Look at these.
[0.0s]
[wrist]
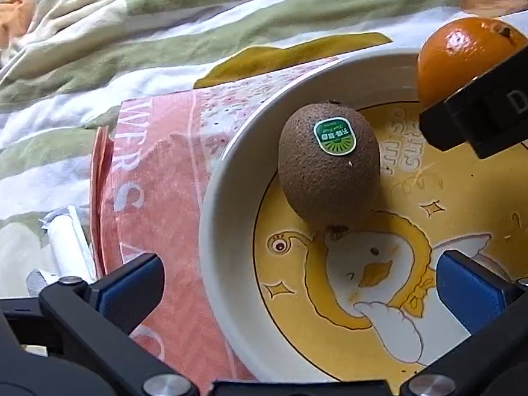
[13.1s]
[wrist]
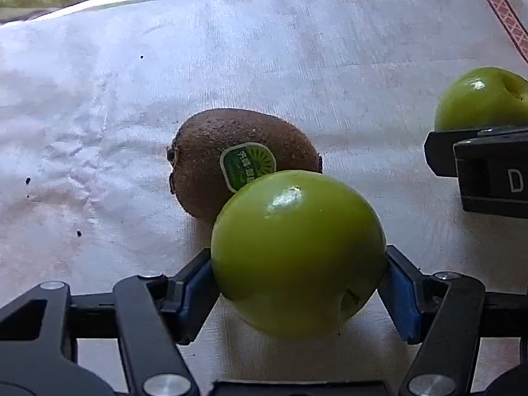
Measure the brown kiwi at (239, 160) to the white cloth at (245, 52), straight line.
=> 13.0 centimeters
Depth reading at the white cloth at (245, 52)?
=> 27.9 centimeters
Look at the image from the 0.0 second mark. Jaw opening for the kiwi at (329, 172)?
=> 4.8 centimeters
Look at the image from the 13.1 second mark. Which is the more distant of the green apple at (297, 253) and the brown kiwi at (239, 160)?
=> the brown kiwi
